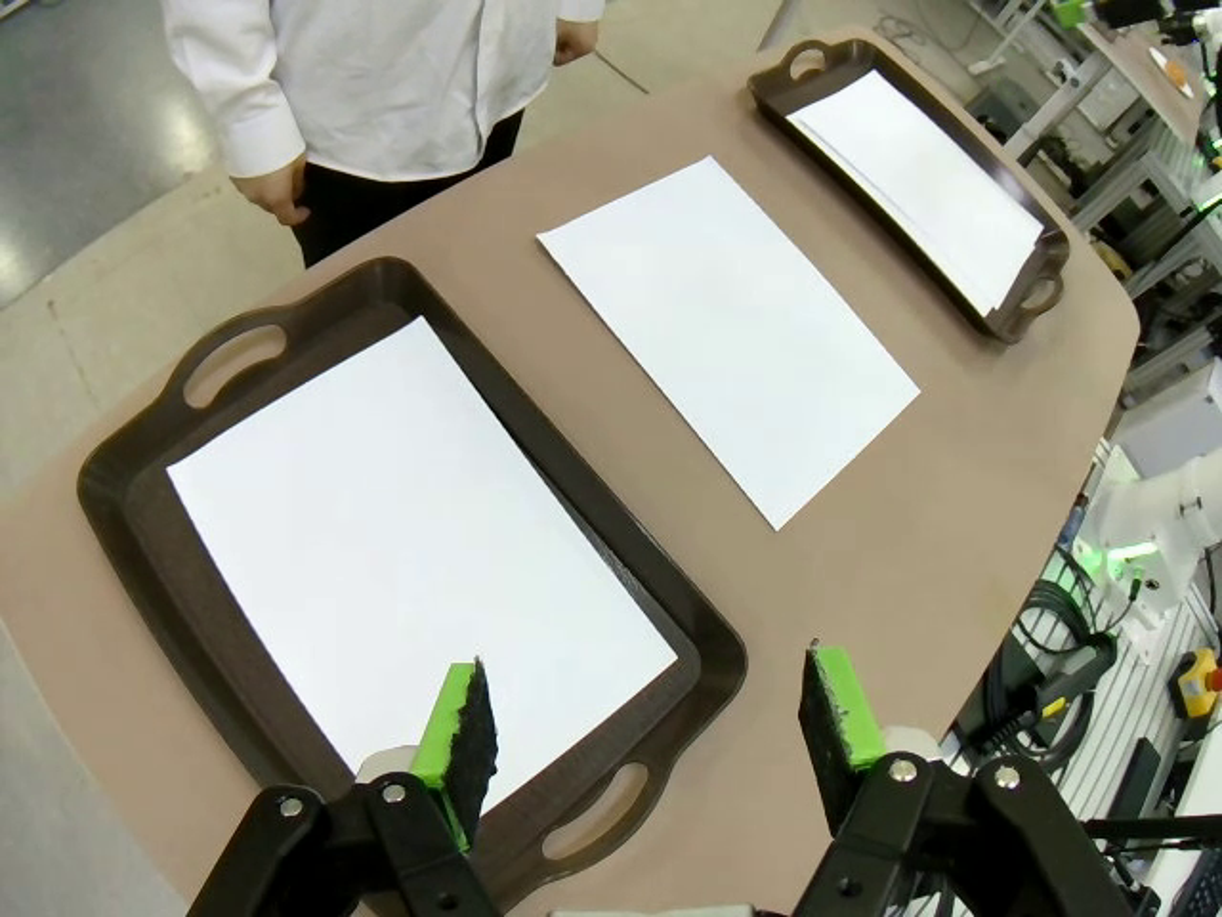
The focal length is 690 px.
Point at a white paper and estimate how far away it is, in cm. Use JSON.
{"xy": [766, 362], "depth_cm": 54.5}
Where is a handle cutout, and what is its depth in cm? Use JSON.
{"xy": [260, 344], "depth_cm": 43.9}
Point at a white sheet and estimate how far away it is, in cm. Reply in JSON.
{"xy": [978, 234], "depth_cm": 68.1}
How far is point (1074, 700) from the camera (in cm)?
64.4
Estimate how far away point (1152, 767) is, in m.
0.675
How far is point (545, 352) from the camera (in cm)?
49.9
